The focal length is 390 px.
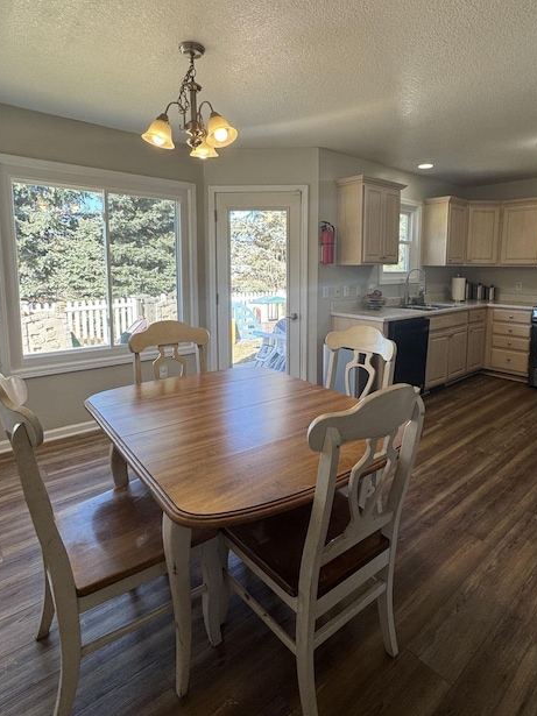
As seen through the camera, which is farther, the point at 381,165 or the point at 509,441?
the point at 381,165

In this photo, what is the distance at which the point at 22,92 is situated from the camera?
2.45 metres

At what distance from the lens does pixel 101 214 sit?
10.5ft

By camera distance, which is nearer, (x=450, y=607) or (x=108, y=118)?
(x=450, y=607)

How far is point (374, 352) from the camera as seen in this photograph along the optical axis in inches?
83.3

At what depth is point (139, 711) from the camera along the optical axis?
1.43m

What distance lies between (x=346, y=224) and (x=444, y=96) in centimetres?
150

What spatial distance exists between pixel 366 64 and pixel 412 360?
8.86ft

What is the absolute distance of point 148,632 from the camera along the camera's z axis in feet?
5.60

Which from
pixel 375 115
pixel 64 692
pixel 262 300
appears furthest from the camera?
pixel 262 300

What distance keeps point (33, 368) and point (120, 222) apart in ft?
4.43

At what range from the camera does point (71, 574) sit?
4.14 feet

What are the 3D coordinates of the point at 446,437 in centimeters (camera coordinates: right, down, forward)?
(150, 63, 329)

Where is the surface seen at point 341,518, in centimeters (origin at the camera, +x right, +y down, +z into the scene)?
(28, 59, 155)

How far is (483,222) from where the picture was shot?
15.8 ft

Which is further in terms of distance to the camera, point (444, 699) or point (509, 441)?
point (509, 441)

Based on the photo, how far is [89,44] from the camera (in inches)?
72.3

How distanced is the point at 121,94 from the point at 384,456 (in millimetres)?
2698

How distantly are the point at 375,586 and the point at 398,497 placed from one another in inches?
14.4

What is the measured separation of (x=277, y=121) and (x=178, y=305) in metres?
1.85

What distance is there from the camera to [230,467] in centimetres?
135

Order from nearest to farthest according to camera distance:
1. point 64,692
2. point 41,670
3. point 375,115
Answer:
1. point 64,692
2. point 41,670
3. point 375,115

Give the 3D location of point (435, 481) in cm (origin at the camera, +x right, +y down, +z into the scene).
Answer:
(111, 79, 265)
